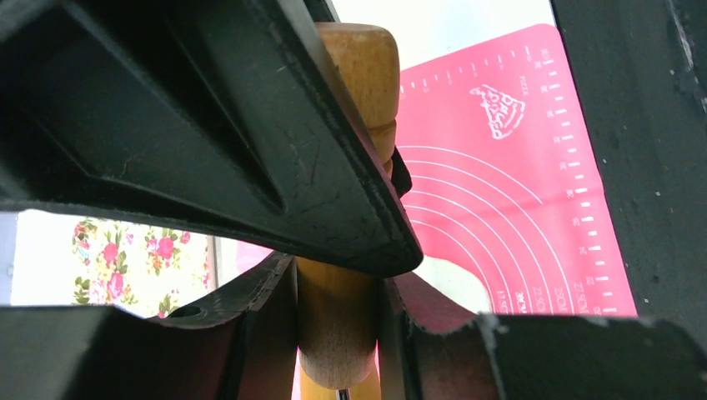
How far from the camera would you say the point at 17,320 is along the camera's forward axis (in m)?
0.033

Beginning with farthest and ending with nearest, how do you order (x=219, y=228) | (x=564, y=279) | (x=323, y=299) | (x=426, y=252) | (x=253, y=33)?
(x=426, y=252)
(x=564, y=279)
(x=323, y=299)
(x=219, y=228)
(x=253, y=33)

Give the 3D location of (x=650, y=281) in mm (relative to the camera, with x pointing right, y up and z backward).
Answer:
(183, -47, -217)

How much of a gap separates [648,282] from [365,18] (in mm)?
295

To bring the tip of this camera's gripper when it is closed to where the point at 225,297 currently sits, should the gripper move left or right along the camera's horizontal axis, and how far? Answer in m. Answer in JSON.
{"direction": "left", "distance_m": 0.024}

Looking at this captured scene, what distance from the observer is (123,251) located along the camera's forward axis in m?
0.411

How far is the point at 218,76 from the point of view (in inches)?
2.44

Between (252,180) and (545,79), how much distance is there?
0.853ft

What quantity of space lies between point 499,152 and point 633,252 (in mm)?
104

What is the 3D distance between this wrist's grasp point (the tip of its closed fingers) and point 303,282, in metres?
0.045

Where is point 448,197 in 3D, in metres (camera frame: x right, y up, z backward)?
(0.074, 0.005, -0.274)

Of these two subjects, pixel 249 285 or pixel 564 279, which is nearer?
pixel 249 285

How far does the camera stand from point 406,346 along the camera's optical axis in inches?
2.64

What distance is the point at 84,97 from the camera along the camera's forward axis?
63 millimetres

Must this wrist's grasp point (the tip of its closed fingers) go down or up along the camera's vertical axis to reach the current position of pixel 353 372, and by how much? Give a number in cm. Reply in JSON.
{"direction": "down", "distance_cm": 3.8}

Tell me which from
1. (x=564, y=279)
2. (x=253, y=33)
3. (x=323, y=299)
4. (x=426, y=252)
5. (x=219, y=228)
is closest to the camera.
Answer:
(x=253, y=33)

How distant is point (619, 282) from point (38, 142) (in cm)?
28.3

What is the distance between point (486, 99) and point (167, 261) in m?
0.347

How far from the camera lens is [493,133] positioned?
0.879 feet

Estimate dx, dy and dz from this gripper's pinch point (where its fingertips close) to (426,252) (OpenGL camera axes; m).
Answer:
(0.062, -0.019, -0.126)

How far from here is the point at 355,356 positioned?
11.4 centimetres

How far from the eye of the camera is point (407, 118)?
0.297 meters

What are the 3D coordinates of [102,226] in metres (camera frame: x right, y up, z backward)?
(-0.302, -0.026, -0.433)

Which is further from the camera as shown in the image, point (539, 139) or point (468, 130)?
point (468, 130)

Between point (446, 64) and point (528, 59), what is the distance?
0.197 ft

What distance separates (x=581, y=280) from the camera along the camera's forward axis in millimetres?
232

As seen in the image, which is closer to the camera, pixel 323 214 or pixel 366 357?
pixel 323 214
